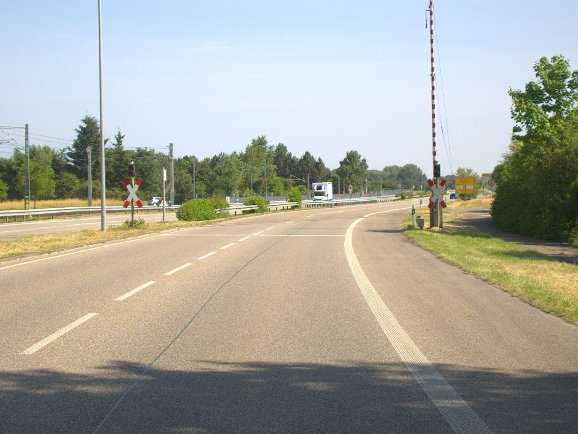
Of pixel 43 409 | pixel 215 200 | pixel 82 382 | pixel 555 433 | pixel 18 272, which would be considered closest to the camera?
pixel 555 433

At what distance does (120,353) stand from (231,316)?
147 inches

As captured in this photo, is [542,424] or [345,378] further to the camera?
[345,378]

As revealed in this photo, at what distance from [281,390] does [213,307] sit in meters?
6.85

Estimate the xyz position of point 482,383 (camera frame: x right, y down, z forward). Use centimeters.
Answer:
(157, 134, 1003)

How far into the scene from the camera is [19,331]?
44.3ft

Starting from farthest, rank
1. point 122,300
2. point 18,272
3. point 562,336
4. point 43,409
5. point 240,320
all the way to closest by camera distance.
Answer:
point 18,272, point 122,300, point 240,320, point 562,336, point 43,409

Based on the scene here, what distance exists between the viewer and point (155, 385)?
9794mm

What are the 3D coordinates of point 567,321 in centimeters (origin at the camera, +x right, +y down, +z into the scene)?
(338, 126, 1508)

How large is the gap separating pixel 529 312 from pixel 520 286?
12.4 ft

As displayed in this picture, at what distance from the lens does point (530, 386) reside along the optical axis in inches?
391

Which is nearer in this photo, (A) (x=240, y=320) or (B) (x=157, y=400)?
(B) (x=157, y=400)

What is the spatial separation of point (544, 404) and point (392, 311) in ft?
23.2

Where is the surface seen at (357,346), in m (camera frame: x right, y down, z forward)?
(0.69, 1.29, 12.47)

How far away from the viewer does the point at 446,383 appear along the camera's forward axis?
395 inches

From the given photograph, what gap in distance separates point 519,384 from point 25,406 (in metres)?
3.92

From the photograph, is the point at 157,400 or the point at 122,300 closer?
the point at 157,400

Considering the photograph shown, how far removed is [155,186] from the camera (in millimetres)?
51035

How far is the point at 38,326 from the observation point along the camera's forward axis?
14.0 metres

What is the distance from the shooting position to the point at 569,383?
33.0 feet

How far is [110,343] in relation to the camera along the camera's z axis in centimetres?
1255

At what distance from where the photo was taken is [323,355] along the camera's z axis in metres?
11.7

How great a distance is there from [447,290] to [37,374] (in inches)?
415
